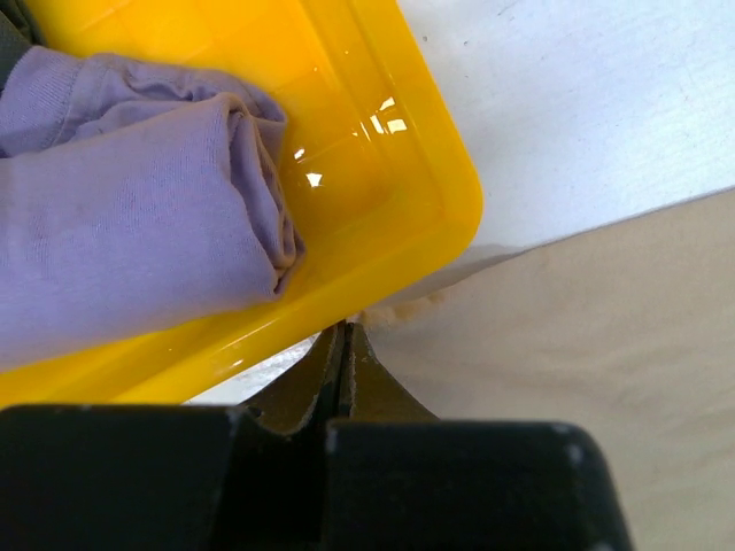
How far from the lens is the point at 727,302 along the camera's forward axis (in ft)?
0.684

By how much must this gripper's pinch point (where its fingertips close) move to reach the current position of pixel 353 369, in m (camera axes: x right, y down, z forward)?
(0.003, 0.002, -0.049)

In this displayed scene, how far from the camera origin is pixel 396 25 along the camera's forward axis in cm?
11.7

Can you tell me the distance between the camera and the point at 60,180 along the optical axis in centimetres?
12.3

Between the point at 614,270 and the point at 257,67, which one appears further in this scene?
the point at 614,270

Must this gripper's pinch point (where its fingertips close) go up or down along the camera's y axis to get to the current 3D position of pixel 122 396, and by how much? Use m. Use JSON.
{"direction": "down", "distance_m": 0.018}

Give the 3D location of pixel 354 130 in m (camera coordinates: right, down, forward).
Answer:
(-0.005, -0.059, 0.178)

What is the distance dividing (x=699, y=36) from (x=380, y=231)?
0.501 feet

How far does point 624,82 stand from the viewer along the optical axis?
0.597ft

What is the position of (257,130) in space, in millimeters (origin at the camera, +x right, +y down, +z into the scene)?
(-34, -47, 143)

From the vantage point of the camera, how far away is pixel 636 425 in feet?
0.738

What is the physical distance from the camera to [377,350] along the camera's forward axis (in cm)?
20.3

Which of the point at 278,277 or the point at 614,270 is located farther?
the point at 614,270

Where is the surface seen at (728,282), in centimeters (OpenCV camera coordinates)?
(16.8, 0.2, 20.6)

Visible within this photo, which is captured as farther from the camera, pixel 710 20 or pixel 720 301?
pixel 720 301

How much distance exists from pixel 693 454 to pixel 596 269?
11.6 centimetres

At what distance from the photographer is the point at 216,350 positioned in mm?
134

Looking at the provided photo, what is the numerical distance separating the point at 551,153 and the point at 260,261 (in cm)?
13.3

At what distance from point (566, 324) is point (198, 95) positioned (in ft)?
0.593

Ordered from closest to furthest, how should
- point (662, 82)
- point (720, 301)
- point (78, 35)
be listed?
point (78, 35)
point (662, 82)
point (720, 301)

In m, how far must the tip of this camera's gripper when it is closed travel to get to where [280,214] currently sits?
0.048

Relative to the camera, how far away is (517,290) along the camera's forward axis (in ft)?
0.658

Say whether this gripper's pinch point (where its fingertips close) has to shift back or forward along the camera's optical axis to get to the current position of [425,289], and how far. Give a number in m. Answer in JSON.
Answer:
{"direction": "forward", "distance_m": 0.048}

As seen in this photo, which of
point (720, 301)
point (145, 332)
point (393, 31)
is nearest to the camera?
point (393, 31)

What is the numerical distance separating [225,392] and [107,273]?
0.314ft

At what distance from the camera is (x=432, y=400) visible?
21.2 centimetres

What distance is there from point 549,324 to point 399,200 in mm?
91
